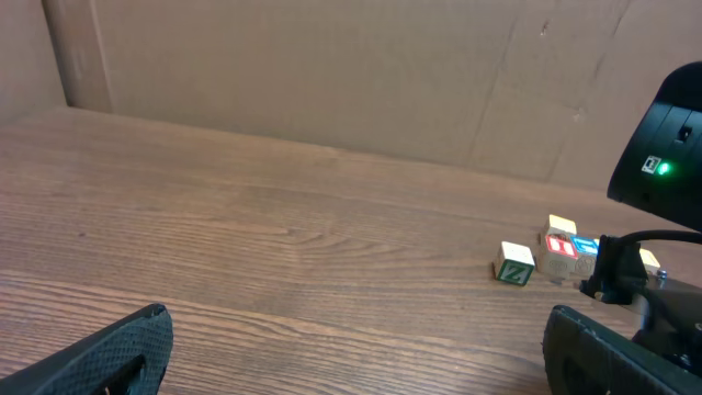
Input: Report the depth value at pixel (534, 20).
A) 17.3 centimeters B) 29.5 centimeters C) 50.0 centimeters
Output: C
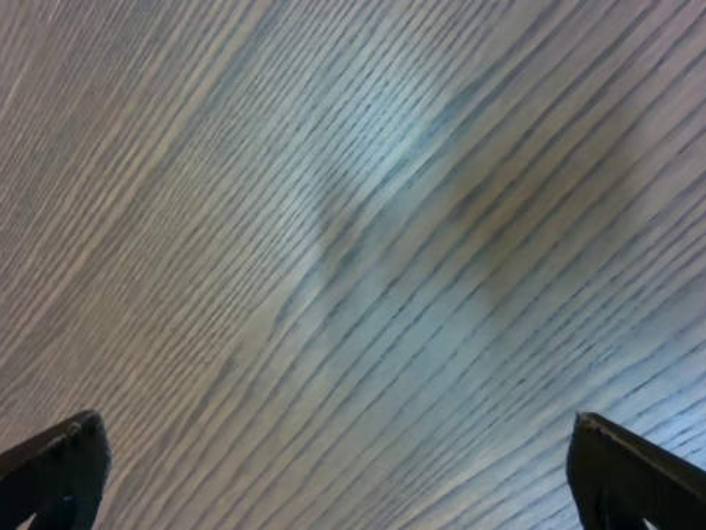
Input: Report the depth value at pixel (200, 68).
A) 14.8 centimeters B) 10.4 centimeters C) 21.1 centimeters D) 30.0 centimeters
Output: C
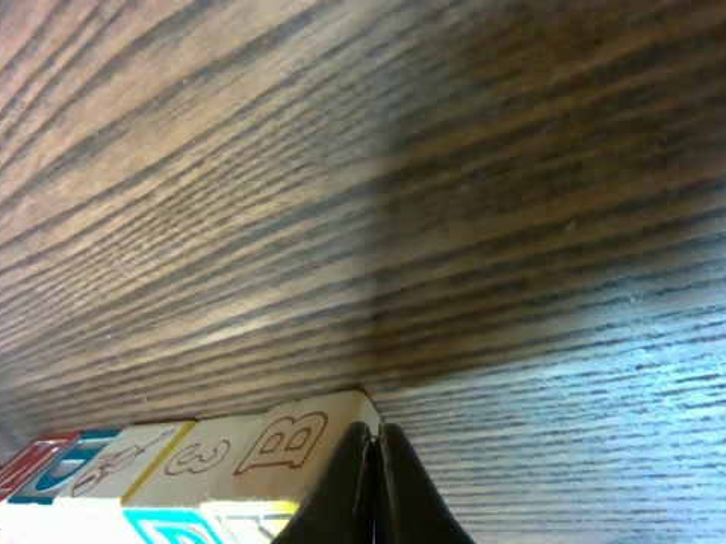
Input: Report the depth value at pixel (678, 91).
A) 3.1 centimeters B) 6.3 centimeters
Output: B
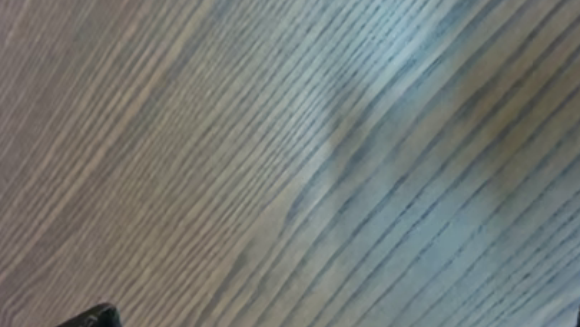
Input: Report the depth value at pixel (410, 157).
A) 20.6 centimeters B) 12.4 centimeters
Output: A
